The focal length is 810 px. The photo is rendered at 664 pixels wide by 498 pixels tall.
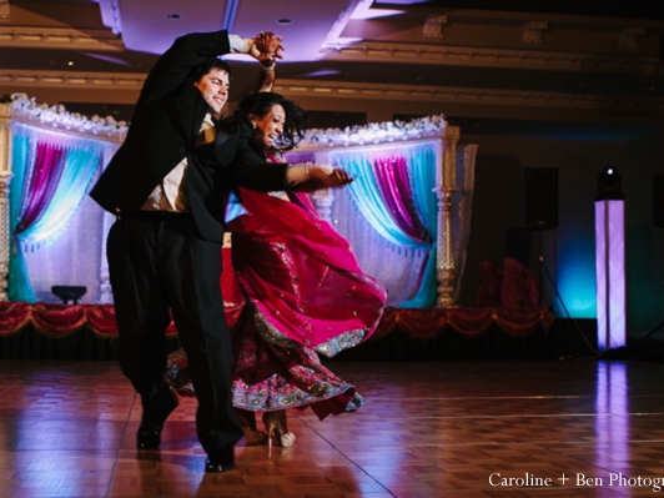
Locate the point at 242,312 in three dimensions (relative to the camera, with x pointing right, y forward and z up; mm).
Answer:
(-320, 2909, -228)

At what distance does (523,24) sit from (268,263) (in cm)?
701

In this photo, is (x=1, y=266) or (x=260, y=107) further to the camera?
(x=1, y=266)

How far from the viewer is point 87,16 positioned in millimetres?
8500

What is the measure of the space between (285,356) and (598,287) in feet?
21.5

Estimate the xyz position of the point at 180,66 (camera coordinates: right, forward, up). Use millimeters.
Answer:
(-437, 2339, 525)

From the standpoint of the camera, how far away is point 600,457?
251 centimetres

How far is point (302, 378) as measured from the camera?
2803 mm

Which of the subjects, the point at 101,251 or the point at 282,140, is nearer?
the point at 282,140

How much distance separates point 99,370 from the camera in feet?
20.8

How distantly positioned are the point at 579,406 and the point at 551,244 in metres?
7.22

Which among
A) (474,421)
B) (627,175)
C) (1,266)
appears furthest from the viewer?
(627,175)

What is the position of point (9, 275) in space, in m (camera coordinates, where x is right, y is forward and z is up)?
(-3.27, 8.23, -0.27)

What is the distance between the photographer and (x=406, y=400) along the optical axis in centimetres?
429

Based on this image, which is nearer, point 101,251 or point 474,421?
point 474,421

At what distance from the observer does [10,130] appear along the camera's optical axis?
814 centimetres

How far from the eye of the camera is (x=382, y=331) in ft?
25.5

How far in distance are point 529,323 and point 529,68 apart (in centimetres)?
303

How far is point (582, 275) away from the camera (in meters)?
10.9

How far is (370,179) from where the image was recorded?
9382 mm

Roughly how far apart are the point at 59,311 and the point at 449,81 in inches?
208

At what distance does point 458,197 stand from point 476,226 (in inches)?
64.6

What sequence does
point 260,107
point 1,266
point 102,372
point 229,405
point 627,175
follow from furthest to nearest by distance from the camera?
point 627,175
point 1,266
point 102,372
point 260,107
point 229,405
